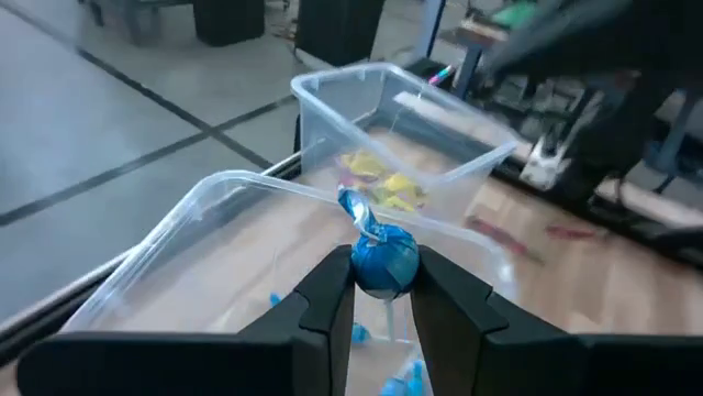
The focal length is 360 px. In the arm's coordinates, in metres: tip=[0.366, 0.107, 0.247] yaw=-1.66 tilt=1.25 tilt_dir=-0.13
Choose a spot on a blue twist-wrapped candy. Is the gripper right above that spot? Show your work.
Blue twist-wrapped candy: pixel (383, 262)
Spot straight below the gripper: (387, 263)
Gap right in the picture ≈ -0.004 m
Gap up in the picture ≈ -0.012 m
Picture right, in the arm's axes = (cos(yaw), sin(yaw)) = (cos(-1.66), sin(-1.66)) = (-0.089, -0.996)
Picture up, in the arm's axes = (-sin(yaw), cos(yaw)) = (0.996, -0.089)
Move = gap right × picture right + gap up × picture up = -0.004 × (-0.089, -0.996) + (-0.012) × (0.996, -0.089) = (-0.012, 0.005) m
Target = tip + move = (0.366, 0.107) + (-0.012, 0.005) = (0.354, 0.112) m
Distance to move = √((-0.012)² + 0.005²) = 0.013 m
Lined up (within 0.02 m)? 0.013 < 0.02, so yes
